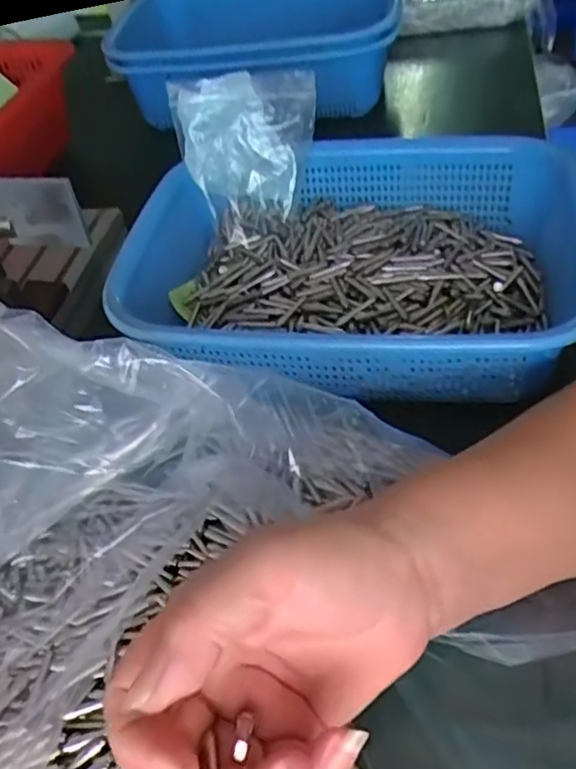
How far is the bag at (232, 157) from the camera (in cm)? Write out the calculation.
Endpoints: (240, 71), (240, 242)
Actual span ≈ 12.5 cm
Span in pixels = 242 − 71 = 171 px
Focal length ≈ 660 px
Depth = focal length × actual span ÷ span in pixels = 660 × 12.5 ÷ 171 = 48.2 cm
